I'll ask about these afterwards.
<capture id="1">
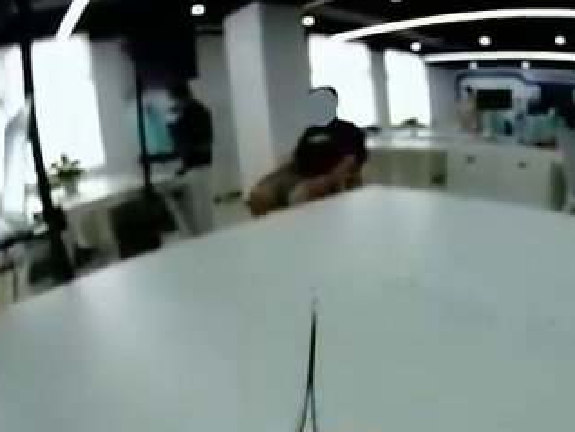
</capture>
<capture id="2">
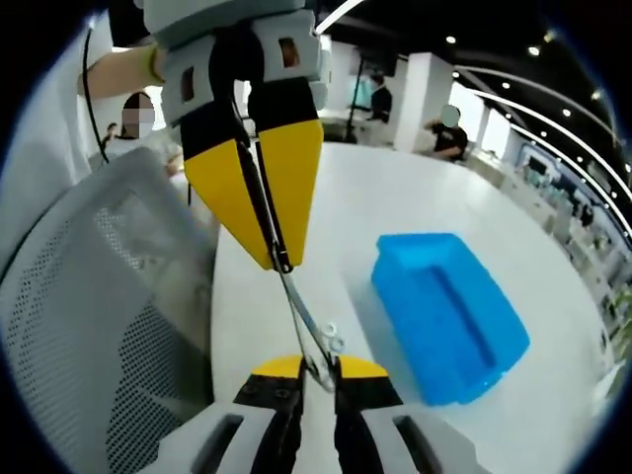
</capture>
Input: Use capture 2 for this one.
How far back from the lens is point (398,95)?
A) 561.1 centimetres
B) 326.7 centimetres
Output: B
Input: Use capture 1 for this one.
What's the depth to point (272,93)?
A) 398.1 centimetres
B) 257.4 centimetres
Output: A
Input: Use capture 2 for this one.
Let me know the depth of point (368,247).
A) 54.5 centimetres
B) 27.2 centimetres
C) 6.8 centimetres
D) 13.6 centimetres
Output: B
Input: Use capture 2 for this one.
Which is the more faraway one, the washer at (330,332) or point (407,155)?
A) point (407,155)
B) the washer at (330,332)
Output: A
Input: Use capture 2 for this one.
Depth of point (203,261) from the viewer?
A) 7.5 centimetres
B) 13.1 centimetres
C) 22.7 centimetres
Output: C
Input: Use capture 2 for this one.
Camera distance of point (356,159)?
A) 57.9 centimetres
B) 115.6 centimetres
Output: A
